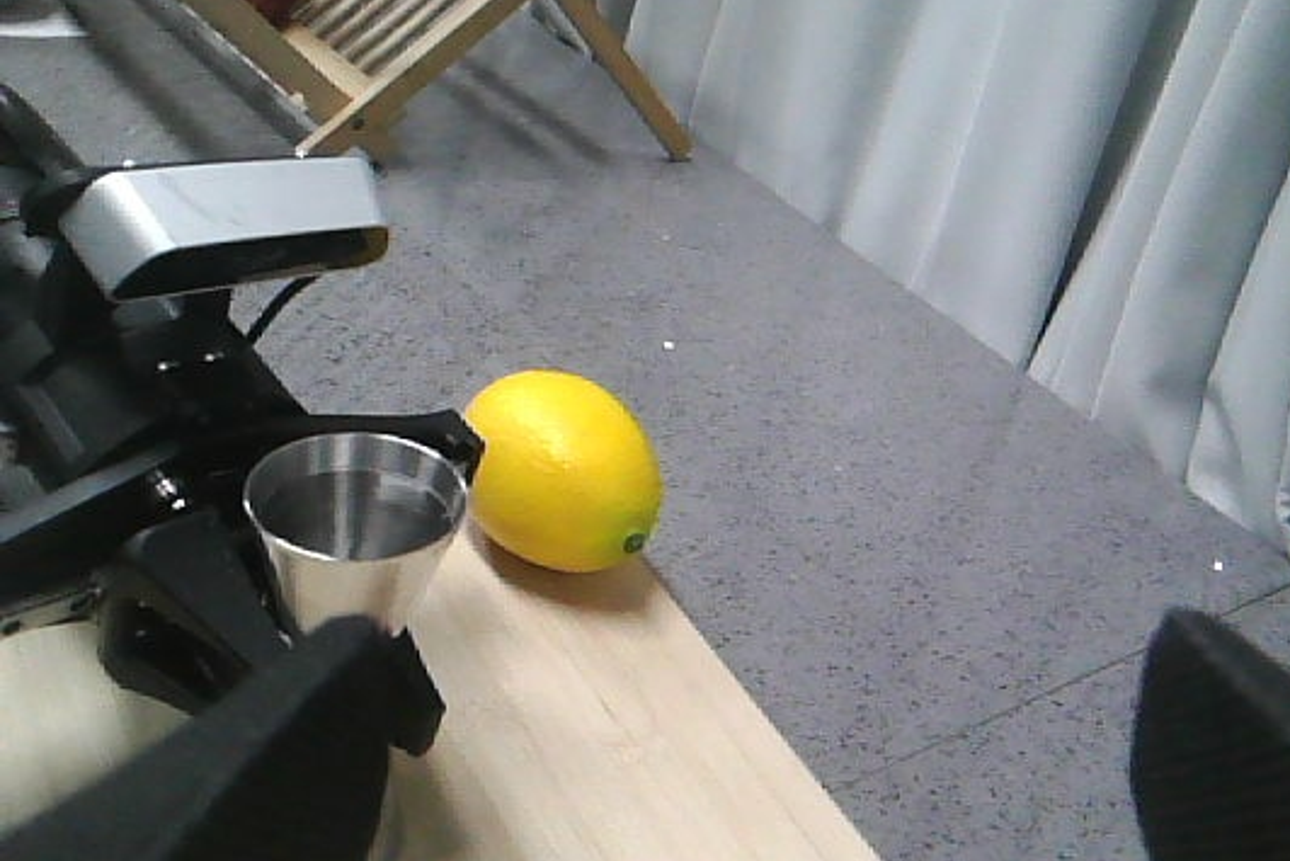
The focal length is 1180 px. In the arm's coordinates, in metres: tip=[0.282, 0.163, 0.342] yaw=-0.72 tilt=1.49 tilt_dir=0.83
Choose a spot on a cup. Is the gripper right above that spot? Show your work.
Cup: at (357, 512)
Spot straight below the gripper: below the image
Error right in the image ≈ -0.075 m
Error up in the image ≈ 0.128 m
Image right, in the arm's axes = (cos(yaw), sin(yaw)) = (cos(-0.72), sin(-0.72)) = (0.752, -0.659)
Image up, in the arm's axes = (-sin(yaw), cos(yaw)) = (0.659, 0.752)
Move = error right × image right + error up × image up = -0.075 × (0.752, -0.659) + 0.128 × (0.659, 0.752) = (0.028, 0.146) m
Goal = tip + move = (0.282, 0.163) + (0.028, 0.146) = (0.310, 0.309) m
Length of the move = √(0.028² + 0.146²) = 0.149 m
Lined up (within 0.02 m)? 0.149 ≥ 0.02, so no
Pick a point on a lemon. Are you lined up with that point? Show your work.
Lemon: at (568, 483)
Spot straight below the gripper: below the image
Error right in the image ≈ -0.039 m
Error up in the image ≈ 0.253 m
Image right, in the arm's axes = (cos(yaw), sin(yaw)) = (cos(-0.72), sin(-0.72)) = (0.752, -0.659)
Image up, in the arm's axes = (-sin(yaw), cos(yaw)) = (0.659, 0.752)
Move = error right × image right + error up × image up = -0.039 × (0.752, -0.659) + 0.253 × (0.659, 0.752) = (0.137, 0.216) m
Goal = tip + move = (0.282, 0.163) + (0.137, 0.216) = (0.419, 0.379) m
Length of the move = √(0.137² + 0.216²) = 0.256 m
Lined up (within 0.02 m)? 0.256 ≥ 0.02, so no
